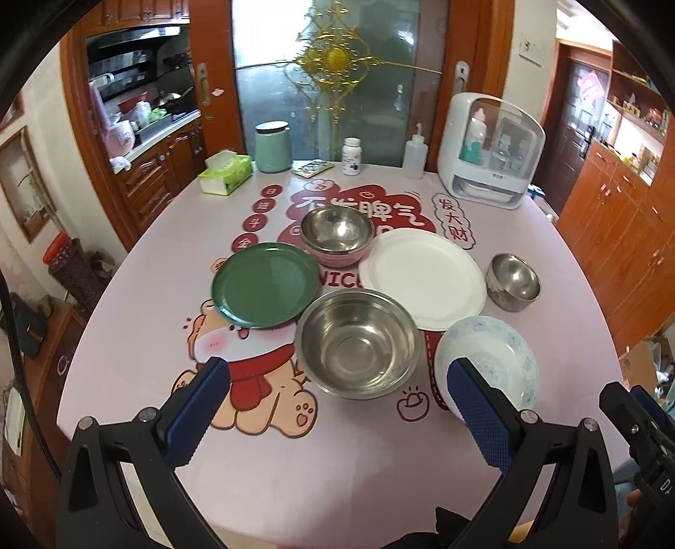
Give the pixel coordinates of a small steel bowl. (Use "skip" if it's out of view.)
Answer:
column 511, row 280
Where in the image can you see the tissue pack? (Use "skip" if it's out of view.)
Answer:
column 225, row 177
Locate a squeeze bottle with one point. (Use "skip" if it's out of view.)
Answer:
column 412, row 158
